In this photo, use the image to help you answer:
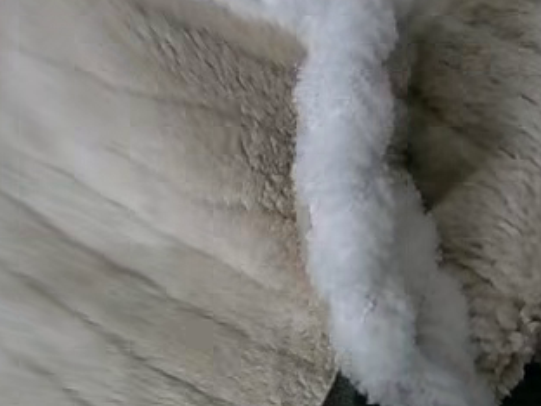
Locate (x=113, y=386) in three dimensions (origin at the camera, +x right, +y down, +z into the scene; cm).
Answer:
(-2.7, 3.2, 12.1)

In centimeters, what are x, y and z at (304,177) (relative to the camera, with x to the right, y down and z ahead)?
(0.4, -0.3, 7.2)

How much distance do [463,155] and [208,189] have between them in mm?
44

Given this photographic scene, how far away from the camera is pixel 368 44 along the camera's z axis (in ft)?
0.25

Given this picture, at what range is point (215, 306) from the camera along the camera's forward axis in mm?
111

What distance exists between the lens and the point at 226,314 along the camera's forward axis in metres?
0.11

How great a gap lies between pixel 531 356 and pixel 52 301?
0.10m

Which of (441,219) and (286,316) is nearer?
(441,219)

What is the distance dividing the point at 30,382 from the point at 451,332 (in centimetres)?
9.7

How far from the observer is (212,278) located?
11.2 centimetres

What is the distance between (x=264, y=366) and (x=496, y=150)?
4.8 centimetres

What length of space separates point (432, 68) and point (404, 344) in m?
0.04

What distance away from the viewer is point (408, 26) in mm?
83

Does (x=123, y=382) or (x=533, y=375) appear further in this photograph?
(x=123, y=382)

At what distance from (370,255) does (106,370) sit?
0.07 metres

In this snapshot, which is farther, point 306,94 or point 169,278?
point 169,278

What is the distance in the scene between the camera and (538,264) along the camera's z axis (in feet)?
0.22

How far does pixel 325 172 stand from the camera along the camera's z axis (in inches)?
2.72

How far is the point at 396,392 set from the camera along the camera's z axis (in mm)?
62

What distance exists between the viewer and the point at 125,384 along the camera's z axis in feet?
0.39

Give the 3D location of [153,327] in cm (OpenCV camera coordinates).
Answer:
(-2.0, 2.1, 11.9)
